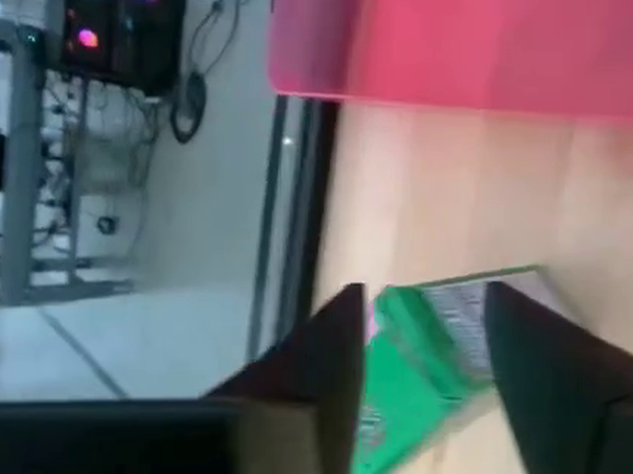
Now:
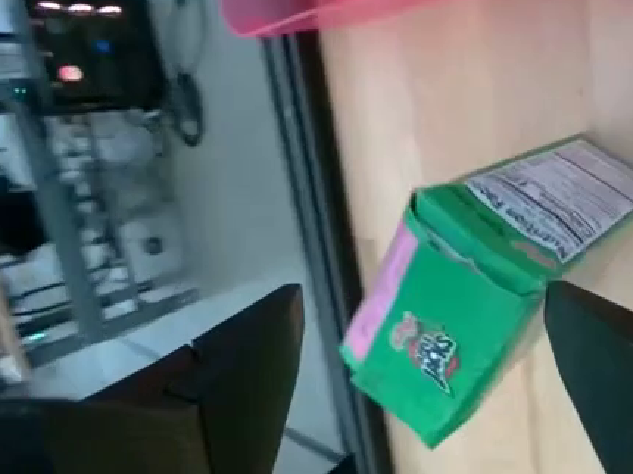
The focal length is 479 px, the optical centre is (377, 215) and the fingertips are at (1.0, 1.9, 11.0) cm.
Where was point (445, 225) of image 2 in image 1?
[403, 321]
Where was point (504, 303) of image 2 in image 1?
[430, 400]
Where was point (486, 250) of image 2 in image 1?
[429, 352]
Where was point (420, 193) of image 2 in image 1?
[391, 288]
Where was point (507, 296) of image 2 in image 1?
[433, 395]
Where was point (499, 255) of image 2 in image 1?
[438, 358]
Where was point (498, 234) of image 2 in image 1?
[442, 341]
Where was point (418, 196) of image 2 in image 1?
[389, 290]
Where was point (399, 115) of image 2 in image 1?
[389, 195]
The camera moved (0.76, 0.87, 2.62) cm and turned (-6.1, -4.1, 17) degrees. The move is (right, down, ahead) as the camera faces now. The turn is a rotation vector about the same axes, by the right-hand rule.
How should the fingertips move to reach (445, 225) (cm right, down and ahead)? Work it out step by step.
Match in image 1: (403, 321)
Lens distortion: small
Corrected for the turn = (403, 321) rotated by (6.1, 4.1, -17) degrees = (459, 253)
Shift in y = 253 - 225 = 28 px
Pixels from centre = 253 - 215 = 38 px
Depth = (focal length * move down - pixels from centre * move ahead) / shift = (479 * 0.87 - 38 * 2.62) / 28 = (416.73 - 99.56) / 28 = 317.17 / 28 = 11.3 cm
Right of the camera = (x - centre x) * depth / focal length = (445 - 377) * 11.3 / 479 = 1.6 cm
Down from the camera = (y - centre y) * depth / focal length = (225 - 215) * 11.3 / 479 = 0.2 cm
Offset = (right, down, depth) - fingertips = (1.6, 0.2, 11.3) - (1.0, 1.9, 11.0) = (0.6, -1.7, 0.3) cm
Between the fingers? maybe
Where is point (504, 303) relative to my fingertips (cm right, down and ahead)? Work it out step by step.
Match in image 1: (430, 400)
Lens distortion: small, but the shift is too small to rely on once the turn is undone
Estimated depth ~ 10.5 cm
Right of the camera = (x - centre x) * depth / focal length = (504 - 377) * 10.5 / 479 = 2.8 cm
Down from the camera = (y - centre y) * depth / focal length = (303 - 215) * 10.5 / 479 = 1.9 cm
Offset = (right, down, depth) - fingertips = (2.8, 1.9, 10.5) - (1.0, 1.9, 11.0) = (1.8, 0.0, -0.5) cm
Between the fingers? yes
